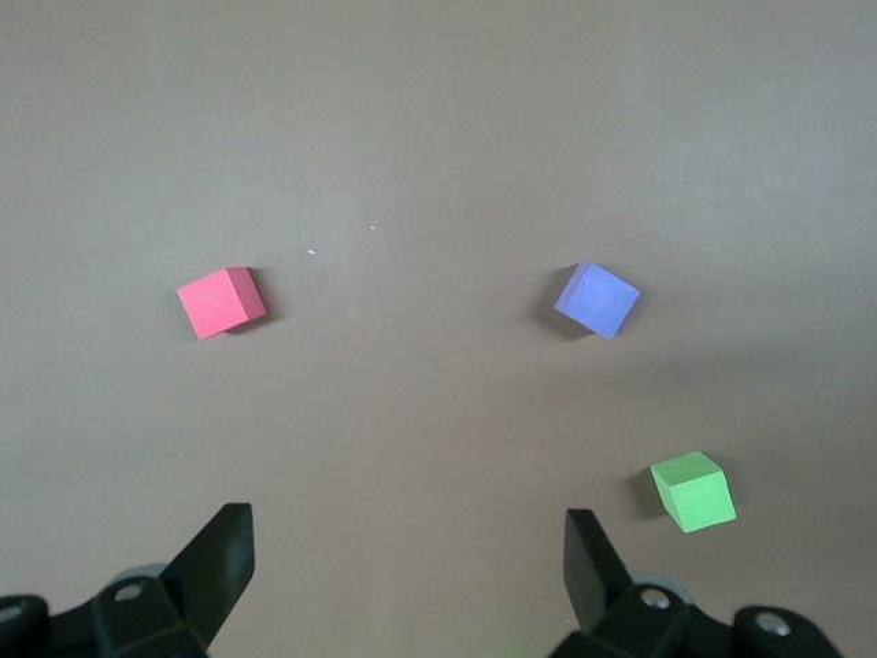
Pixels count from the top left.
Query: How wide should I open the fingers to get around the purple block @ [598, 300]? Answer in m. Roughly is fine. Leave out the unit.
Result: 0.07
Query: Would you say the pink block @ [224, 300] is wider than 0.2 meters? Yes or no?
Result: No.
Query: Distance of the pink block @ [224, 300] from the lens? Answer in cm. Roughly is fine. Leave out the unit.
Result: 56
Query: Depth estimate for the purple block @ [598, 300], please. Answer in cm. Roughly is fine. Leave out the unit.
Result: 56
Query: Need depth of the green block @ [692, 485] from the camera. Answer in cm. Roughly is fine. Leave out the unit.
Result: 58
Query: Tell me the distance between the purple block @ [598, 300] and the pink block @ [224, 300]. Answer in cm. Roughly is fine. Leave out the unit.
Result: 39
